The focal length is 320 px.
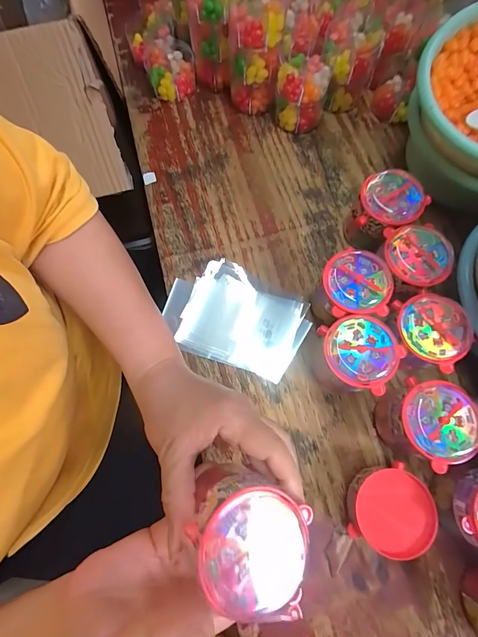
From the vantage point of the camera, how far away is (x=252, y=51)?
1.199ft

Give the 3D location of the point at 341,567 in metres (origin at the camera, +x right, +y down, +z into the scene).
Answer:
(0.093, 0.225, 0.290)

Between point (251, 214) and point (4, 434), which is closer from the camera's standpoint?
point (4, 434)

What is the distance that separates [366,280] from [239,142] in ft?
0.884

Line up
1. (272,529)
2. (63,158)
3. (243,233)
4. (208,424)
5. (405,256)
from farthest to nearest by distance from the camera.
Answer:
(243,233) > (405,256) > (63,158) > (208,424) > (272,529)

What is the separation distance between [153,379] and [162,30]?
501 millimetres

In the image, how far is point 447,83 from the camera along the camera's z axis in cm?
31.3

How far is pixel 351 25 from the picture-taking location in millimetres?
386

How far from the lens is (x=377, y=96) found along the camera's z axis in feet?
1.384

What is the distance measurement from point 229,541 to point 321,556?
16.9cm

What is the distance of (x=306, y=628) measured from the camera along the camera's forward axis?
10.90 inches

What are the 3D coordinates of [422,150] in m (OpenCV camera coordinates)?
(0.222, -0.204, 0.388)

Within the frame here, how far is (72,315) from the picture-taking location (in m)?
0.318

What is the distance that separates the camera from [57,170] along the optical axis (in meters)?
0.248

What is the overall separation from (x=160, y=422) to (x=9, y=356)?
4.08 inches

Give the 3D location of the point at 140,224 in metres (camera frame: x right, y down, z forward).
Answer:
(-0.218, -0.208, 0.711)

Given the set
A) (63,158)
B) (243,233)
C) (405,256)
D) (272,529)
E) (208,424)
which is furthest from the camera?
(243,233)

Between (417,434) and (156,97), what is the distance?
51.8 centimetres

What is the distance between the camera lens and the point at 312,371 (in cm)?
34.4

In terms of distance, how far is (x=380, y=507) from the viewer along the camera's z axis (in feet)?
0.895

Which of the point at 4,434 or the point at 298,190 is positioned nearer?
the point at 4,434

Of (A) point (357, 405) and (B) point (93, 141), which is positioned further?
(B) point (93, 141)

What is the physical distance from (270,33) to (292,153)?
0.125 metres
